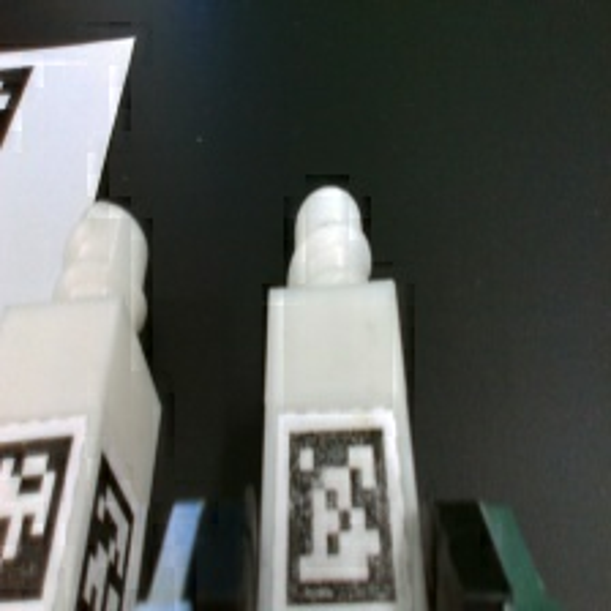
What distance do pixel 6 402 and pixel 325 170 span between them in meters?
0.108

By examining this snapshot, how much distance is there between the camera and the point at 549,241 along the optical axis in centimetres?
14.5

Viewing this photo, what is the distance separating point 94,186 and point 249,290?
2.81 inches

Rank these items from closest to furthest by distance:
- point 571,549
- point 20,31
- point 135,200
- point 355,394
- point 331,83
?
point 355,394
point 571,549
point 135,200
point 331,83
point 20,31

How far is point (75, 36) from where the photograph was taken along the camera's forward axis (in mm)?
209

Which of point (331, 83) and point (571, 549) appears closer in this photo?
point (571, 549)

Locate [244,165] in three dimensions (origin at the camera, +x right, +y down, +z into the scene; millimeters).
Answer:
(-26, -30, 168)

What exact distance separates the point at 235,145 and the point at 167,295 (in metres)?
0.047

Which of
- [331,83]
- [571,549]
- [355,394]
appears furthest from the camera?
[331,83]

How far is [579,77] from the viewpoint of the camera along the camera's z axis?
175 mm

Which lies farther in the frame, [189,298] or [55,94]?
[55,94]

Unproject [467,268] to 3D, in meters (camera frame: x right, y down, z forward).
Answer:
(0.052, -0.006, 0.142)

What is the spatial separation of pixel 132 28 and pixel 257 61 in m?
0.066

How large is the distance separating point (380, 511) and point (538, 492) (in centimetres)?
6.1

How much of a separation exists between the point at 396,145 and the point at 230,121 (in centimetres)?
6.8

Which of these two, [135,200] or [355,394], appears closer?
[355,394]

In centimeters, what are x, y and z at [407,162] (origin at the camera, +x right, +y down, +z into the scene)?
(3.7, -2.9, 16.3)

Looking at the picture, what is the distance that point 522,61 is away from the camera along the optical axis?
0.181 m

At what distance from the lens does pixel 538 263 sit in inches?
5.58

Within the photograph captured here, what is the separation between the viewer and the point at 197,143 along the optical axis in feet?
0.572

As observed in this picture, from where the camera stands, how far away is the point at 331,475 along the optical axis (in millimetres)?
78

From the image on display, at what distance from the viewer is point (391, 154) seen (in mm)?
165

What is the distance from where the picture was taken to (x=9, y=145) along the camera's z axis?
0.592ft
